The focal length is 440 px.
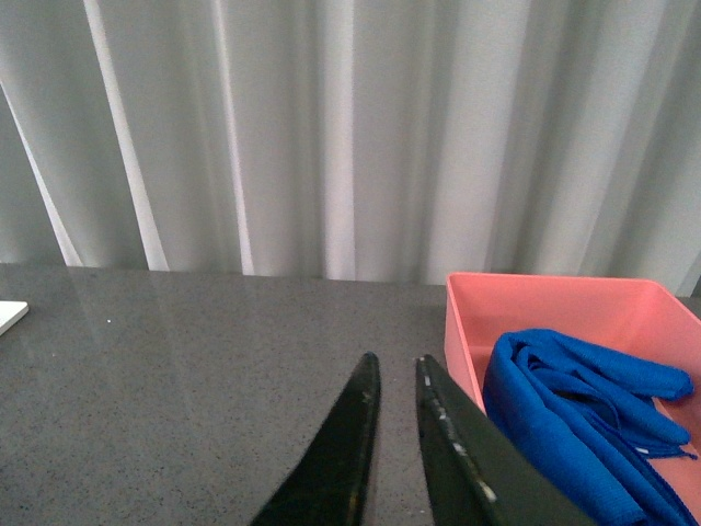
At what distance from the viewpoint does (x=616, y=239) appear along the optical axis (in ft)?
2.18

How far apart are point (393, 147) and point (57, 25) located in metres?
0.47

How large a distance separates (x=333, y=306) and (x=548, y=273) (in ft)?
1.13

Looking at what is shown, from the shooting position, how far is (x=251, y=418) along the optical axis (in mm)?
456

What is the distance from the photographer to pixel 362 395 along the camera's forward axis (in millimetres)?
81

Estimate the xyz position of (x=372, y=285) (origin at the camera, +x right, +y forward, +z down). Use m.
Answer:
(0.035, 0.689, 0.027)

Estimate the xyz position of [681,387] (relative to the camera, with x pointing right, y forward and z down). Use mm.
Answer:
(314, 409, 113)

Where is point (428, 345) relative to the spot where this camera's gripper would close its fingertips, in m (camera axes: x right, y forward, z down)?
(0.092, 0.457, 0.076)

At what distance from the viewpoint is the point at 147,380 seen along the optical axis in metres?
0.50

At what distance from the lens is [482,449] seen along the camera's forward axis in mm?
68

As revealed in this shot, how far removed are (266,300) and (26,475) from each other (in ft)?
1.10

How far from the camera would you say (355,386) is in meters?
0.08

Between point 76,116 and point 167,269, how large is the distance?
0.26 metres

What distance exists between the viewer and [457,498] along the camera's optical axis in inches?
2.76

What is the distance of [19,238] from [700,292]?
3.581 feet

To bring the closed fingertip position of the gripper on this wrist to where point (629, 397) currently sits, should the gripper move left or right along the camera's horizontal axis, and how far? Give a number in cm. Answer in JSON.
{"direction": "right", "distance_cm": 25.7}

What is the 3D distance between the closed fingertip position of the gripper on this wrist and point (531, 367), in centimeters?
36.9

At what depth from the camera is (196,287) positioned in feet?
2.23

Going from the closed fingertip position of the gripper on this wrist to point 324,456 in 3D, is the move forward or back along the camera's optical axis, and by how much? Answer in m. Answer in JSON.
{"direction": "back", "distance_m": 0.033}

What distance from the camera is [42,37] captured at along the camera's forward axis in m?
0.57

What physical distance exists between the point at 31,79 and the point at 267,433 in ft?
1.85

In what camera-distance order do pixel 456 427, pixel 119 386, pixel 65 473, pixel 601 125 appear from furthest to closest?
pixel 601 125, pixel 119 386, pixel 65 473, pixel 456 427

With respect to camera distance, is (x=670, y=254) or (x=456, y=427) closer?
(x=456, y=427)

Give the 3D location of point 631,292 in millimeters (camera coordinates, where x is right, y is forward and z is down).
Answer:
(336, 518, 28)

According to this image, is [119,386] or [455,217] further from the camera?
[455,217]

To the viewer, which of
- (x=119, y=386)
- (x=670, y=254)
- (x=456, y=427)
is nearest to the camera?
(x=456, y=427)
